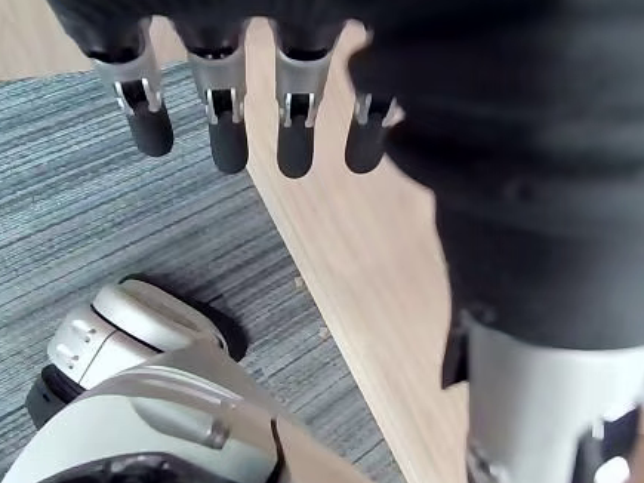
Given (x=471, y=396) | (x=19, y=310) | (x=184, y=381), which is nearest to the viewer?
(x=471, y=396)

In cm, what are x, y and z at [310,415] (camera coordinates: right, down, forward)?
(-1.8, 24.8, 63.6)

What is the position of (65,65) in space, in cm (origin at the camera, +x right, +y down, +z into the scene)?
(-28.8, -19.7, 48.3)

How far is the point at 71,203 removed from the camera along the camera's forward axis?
1.756 feet

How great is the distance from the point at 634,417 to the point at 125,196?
1.939 feet

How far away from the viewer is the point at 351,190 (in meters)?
0.630

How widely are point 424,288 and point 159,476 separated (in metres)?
0.613

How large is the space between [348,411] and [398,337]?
0.136 metres

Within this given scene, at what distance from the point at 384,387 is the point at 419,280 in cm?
15.9

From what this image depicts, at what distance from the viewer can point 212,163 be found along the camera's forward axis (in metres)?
0.617

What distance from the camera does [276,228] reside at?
2.120 ft

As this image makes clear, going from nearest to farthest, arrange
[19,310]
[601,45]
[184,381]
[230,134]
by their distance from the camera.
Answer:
[601,45]
[184,381]
[230,134]
[19,310]

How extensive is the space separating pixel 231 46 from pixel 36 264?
49.8cm

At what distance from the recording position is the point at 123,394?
93mm

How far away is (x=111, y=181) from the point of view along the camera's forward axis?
558 mm

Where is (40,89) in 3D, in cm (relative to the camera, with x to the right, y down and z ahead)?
(-35.2, -19.0, 53.5)

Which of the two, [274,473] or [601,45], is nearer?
[601,45]

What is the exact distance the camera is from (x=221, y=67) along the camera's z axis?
0.145 meters

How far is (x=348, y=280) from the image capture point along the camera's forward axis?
2.020 feet

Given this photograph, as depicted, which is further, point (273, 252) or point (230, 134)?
point (273, 252)

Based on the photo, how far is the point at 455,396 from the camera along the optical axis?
0.670 m

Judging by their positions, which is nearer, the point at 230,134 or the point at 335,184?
the point at 230,134

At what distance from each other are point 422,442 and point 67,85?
67.6 centimetres
